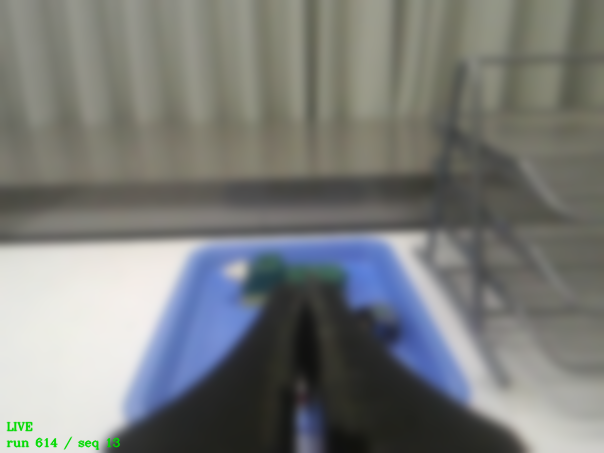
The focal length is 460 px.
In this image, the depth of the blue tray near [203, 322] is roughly 20 in.
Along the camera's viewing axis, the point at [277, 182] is 28 in out.
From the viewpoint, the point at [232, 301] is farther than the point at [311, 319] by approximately 18 in.
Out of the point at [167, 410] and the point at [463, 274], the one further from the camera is the point at [463, 274].
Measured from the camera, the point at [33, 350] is 18 in away.
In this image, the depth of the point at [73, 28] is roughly 44 in.
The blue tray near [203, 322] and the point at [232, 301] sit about 2 in from each other.
